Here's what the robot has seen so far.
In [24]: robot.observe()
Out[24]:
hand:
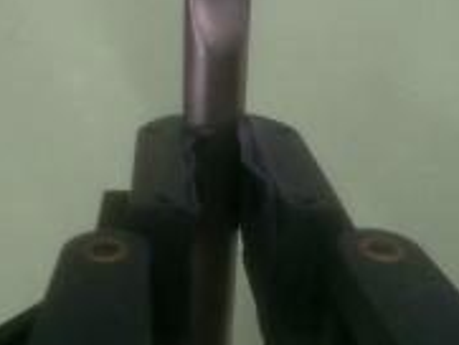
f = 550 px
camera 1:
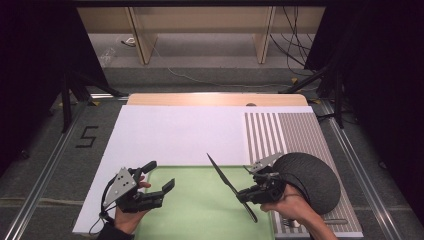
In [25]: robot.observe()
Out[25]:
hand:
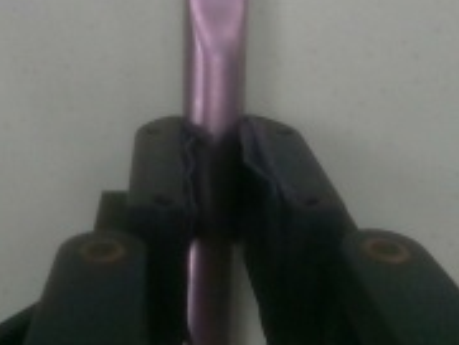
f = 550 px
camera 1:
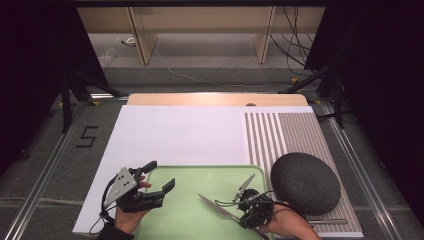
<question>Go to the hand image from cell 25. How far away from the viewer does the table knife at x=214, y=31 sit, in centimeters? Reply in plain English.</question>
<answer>Roughly 8.6 centimetres.</answer>
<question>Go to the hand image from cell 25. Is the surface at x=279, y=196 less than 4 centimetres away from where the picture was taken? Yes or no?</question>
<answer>no</answer>
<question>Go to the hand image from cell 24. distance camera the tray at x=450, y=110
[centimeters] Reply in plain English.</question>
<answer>Maybe 16.5 centimetres.</answer>
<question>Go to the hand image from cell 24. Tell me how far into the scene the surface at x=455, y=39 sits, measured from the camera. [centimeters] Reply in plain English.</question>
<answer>Roughly 16.8 centimetres from the viewpoint.</answer>
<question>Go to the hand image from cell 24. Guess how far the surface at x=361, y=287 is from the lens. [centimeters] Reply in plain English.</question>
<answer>Approximately 6.5 centimetres.</answer>
